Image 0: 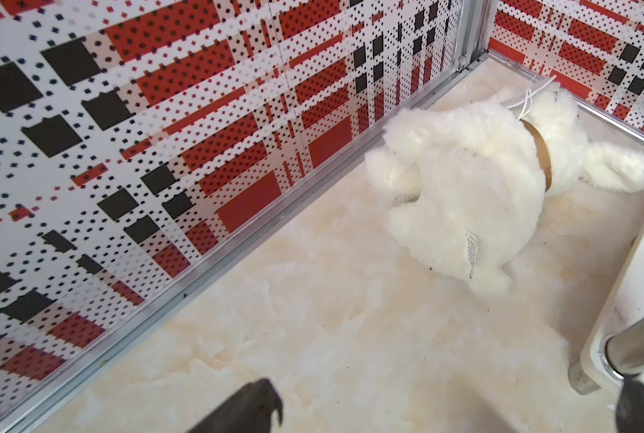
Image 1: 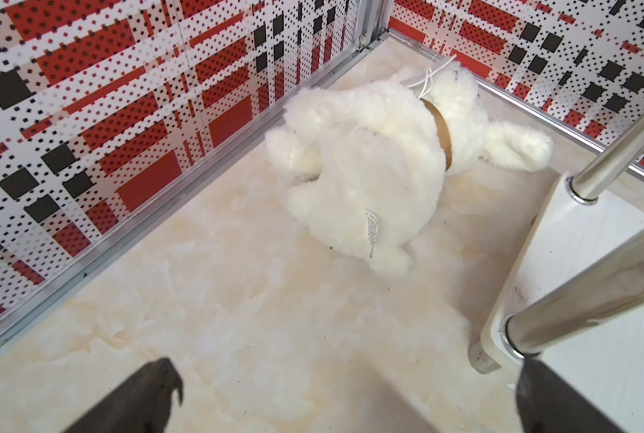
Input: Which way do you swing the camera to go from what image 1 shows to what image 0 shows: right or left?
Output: Left
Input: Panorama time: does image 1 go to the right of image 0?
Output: Yes
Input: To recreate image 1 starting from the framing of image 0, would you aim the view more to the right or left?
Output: Right
